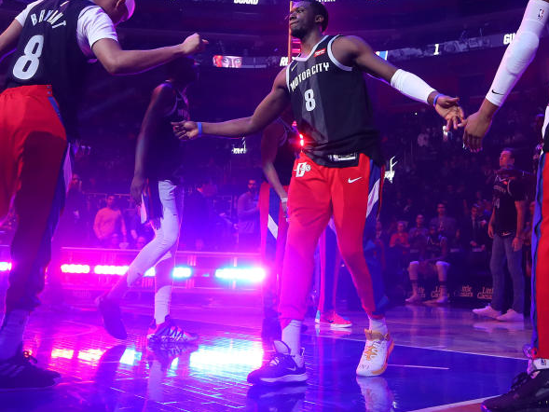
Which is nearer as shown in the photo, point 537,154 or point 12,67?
point 12,67

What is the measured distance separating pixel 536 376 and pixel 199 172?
24314 millimetres

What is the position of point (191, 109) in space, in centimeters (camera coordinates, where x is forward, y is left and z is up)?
(2718, 413, 484)

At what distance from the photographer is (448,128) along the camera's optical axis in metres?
2.39

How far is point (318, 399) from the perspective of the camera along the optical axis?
2442 millimetres

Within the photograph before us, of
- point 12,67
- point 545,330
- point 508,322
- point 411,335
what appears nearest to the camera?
point 545,330

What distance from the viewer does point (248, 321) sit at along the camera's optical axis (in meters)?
6.44

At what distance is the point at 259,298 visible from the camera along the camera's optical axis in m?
9.14

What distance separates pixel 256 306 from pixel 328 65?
6.41 metres

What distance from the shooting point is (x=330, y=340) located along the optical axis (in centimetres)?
472

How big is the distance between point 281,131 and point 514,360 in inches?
93.5

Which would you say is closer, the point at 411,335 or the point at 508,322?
the point at 411,335

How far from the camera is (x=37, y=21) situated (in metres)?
2.91

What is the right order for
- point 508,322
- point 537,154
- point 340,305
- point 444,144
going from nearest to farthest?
point 537,154
point 508,322
point 340,305
point 444,144

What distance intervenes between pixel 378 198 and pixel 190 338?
194cm

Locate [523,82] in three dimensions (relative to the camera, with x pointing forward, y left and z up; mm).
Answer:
(20741, -9874, 4890)

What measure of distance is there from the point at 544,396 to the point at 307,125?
1773mm

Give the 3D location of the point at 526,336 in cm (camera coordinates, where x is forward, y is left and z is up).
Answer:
(510, -238, -123)

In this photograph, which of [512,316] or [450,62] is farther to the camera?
[450,62]

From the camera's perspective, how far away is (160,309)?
14.1 feet

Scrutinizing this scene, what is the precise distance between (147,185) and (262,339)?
1550mm

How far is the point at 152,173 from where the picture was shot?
14.1 ft

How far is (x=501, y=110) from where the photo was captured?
20563mm
